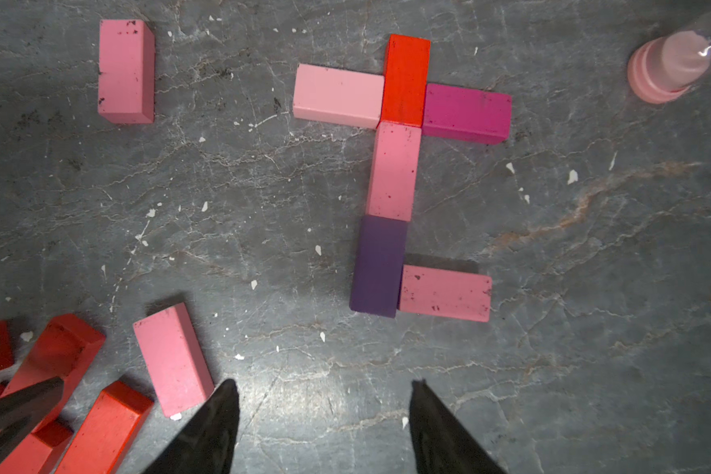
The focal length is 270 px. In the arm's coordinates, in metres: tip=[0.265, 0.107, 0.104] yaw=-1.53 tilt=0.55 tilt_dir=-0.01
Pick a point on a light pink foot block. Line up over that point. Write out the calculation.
Light pink foot block: pixel (169, 344)
Going straight down, the gripper lands at: (325, 328)
Gap right in the image ~ -0.100 m
Gap up in the image ~ -0.006 m
Image right, in the arm's axes = (cos(yaw), sin(yaw)) = (cos(-1.53), sin(-1.53)) = (0.041, -0.999)
Image up, in the arm's axes = (-sin(yaw), cos(yaw)) = (0.999, 0.041)
Move = gap right * image right + gap up * image up = -0.100 * (0.041, -0.999) + (-0.006) * (0.999, 0.041) = (-0.010, 0.100) m
New position = tip + move = (0.265, 0.107) + (-0.010, 0.100) = (0.255, 0.207) m
Distance to move = sqrt((-0.010)**2 + 0.100**2) = 0.100 m
Lined up before moving (within 0.02 m)? 0.100 >= 0.02, so no
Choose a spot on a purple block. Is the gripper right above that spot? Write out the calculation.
Purple block: pixel (464, 114)
Going straight down, the gripper lands at: (325, 328)
Gap right in the image ~ 0.094 m
Gap up in the image ~ 0.137 m
Image right, in the arm's axes = (cos(yaw), sin(yaw)) = (cos(-1.53), sin(-1.53)) = (0.041, -0.999)
Image up, in the arm's axes = (-sin(yaw), cos(yaw)) = (0.999, 0.041)
Move = gap right * image right + gap up * image up = 0.094 * (0.041, -0.999) + 0.137 * (0.999, 0.041) = (0.141, -0.088) m
New position = tip + move = (0.265, 0.107) + (0.141, -0.088) = (0.406, 0.019) m
Distance to move = sqrt(0.141**2 + (-0.088)**2) = 0.166 m
Lined up (within 0.02 m)? 0.166 >= 0.02, so no
